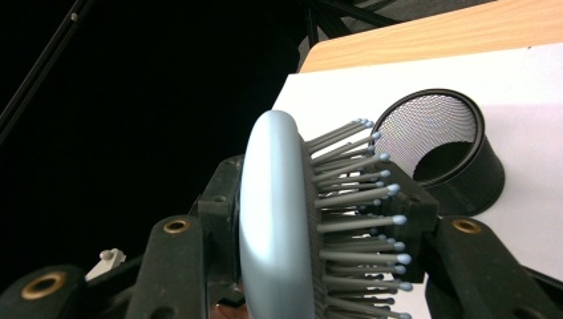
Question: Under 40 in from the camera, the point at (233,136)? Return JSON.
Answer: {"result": false}

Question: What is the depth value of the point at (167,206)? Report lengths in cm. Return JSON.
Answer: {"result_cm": 116.6}

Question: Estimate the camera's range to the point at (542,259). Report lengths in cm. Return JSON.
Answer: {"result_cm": 22.4}

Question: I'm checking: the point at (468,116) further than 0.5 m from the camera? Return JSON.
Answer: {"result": false}

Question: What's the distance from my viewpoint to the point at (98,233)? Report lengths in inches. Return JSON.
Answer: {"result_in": 39.3}

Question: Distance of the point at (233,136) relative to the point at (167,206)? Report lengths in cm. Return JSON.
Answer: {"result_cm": 42.4}

